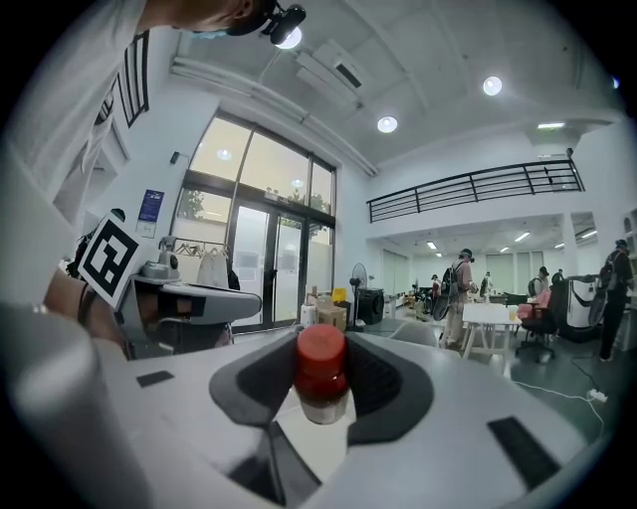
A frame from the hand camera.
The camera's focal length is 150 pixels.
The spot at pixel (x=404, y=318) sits 4.38 meters from the camera.
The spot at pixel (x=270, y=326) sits 2.77 meters from the camera.
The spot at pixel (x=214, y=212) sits 2.19 meters from the camera.
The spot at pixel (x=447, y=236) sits 3.82 meters from the camera.
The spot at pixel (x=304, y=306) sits 2.81 meters from the camera.
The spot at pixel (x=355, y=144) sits 4.31 meters from the camera.
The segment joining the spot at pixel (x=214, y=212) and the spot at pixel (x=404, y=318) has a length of 5.74 meters.
